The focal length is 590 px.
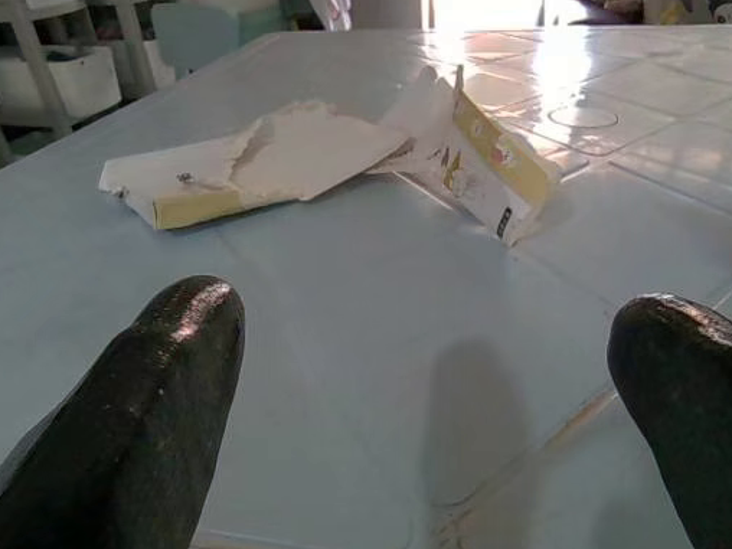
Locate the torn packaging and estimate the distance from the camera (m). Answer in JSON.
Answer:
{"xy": [311, 157], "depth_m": 0.355}

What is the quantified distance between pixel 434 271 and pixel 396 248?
0.027 meters

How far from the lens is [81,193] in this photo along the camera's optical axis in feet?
1.158

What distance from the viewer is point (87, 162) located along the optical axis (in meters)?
0.403

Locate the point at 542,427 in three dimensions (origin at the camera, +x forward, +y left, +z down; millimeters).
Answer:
(174, -53, 46)

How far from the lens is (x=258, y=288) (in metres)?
0.251

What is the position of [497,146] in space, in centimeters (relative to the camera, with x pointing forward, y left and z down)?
(26.6, -6.1, -5.9)

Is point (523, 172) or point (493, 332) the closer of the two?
point (493, 332)

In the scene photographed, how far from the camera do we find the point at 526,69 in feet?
1.833

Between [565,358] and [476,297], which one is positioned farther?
[476,297]

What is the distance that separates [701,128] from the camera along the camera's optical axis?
1.271ft

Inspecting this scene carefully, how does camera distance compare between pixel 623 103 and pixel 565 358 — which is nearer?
pixel 565 358

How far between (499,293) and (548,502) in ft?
0.326

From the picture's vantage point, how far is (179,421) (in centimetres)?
7.2

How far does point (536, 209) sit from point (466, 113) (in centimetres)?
6.4

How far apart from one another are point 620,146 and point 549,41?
353 millimetres

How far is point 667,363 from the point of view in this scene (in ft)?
0.276

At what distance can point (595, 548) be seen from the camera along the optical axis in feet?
0.460
